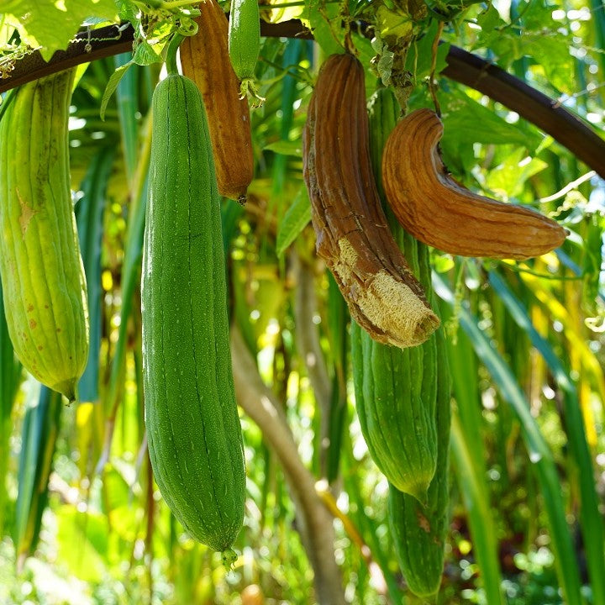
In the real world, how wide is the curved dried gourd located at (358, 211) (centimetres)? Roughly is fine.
5
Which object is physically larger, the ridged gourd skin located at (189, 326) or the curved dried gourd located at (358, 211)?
ridged gourd skin
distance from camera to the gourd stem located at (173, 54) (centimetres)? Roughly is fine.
94
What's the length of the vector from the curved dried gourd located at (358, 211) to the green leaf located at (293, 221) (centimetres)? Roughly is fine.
26
